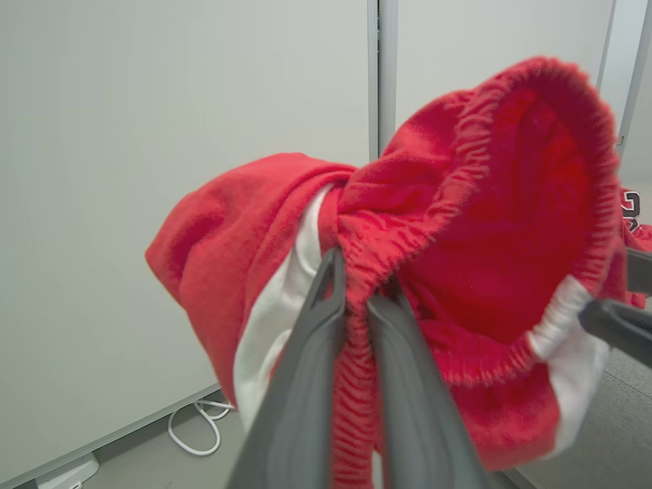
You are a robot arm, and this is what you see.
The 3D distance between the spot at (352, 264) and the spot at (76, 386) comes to 71.6 cm.
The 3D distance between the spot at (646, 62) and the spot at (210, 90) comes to 139.8 cm.
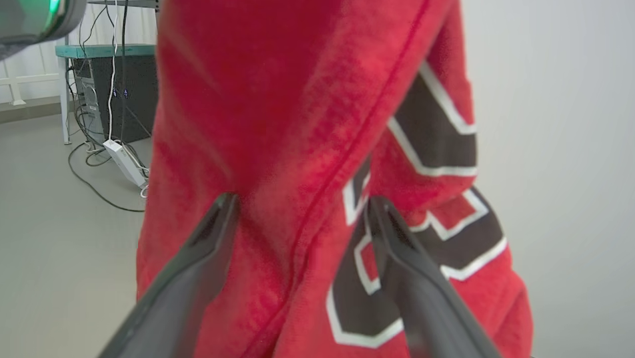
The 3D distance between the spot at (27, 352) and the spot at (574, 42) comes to 114.1 cm.
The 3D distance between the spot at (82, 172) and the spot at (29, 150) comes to 50.1 cm.
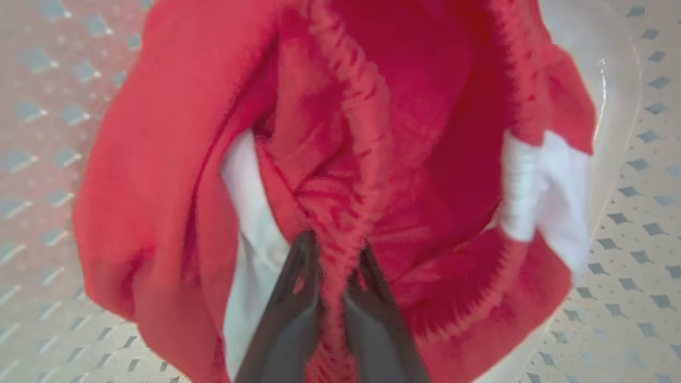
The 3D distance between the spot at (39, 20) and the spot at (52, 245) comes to 7.3 cm.
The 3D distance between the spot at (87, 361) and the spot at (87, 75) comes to 11.4 cm.
